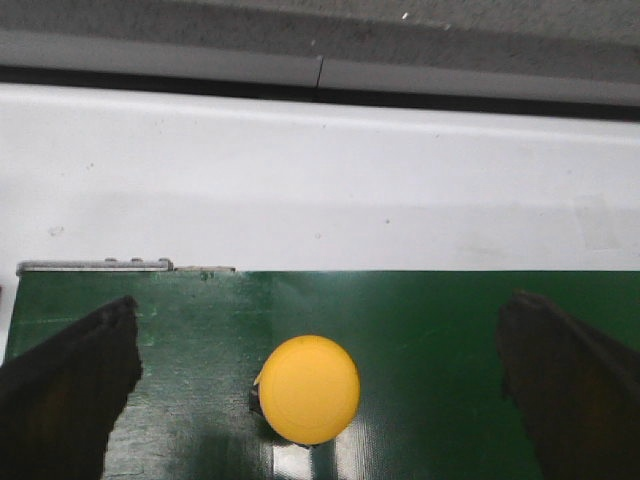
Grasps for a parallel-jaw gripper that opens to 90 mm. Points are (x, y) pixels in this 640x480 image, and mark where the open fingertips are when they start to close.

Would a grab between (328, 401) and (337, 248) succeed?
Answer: No

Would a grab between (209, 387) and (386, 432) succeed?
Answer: Yes

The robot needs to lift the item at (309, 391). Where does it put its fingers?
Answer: [[269, 326], [340, 464]]

